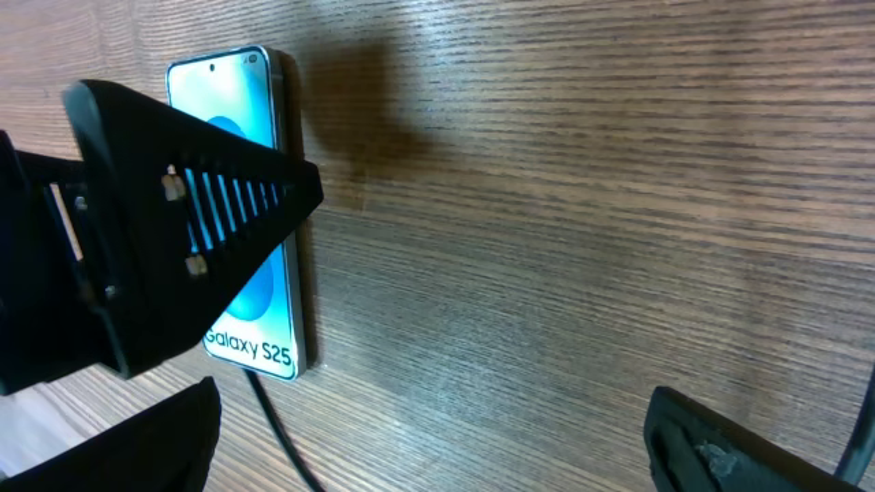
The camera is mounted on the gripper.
Question: From the fingertips, how far forward (along the gripper axis) is the phone @ <223, 84> (centimetres)? Return JSON.
Answer: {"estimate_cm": 12.4}

Question: Left or right: which way must the jaws travel to line up with the phone @ <223, 84>? Return JSON.
Answer: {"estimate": "left"}

Question: Before grasping, in my camera's picture, do I need to go up or down to point straight at the phone @ <223, 84>? Return JSON.
Answer: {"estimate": "up"}

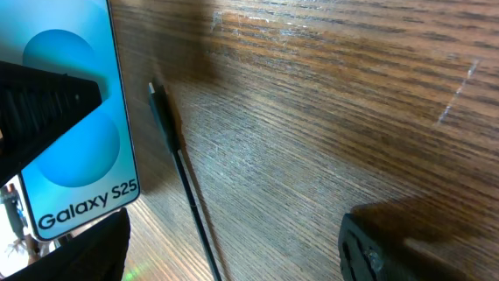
Question: From the fingertips, how far forward (along the gripper axis) is the phone @ <42, 25> (centimetres)? Return JSON.
Answer: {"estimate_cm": 9.1}

Question: Left or right: which way must the jaws travel to line up with the phone @ <42, 25>? Return JSON.
Answer: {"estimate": "left"}

Question: Before grasping, in my camera's picture, do I need to go up or down to point straight at the phone @ <42, 25>? Return JSON.
Answer: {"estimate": "up"}

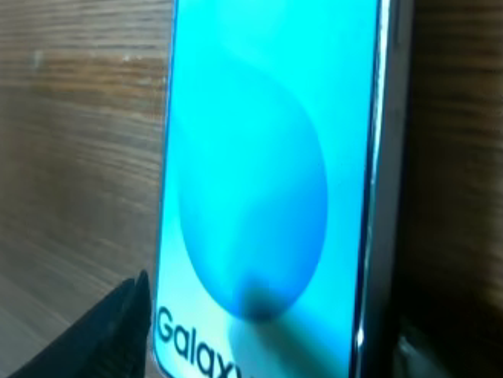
Question: From the fingertips, how far forward (along the gripper axis) is the phone @ <288, 78> (centimetres)? Return JSON.
Answer: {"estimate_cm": 1.7}

Question: Before grasping, in my camera's picture, do I need to go up or down to point straight at the phone @ <288, 78>? Return JSON.
Answer: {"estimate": "up"}

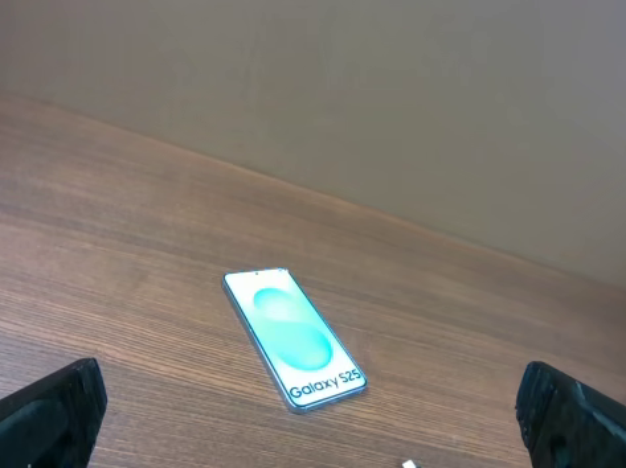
Question: From the fingertips, how far forward (along the gripper axis) is the phone @ <315, 373> (centimetres)? Return JSON.
Answer: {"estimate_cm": 17.5}

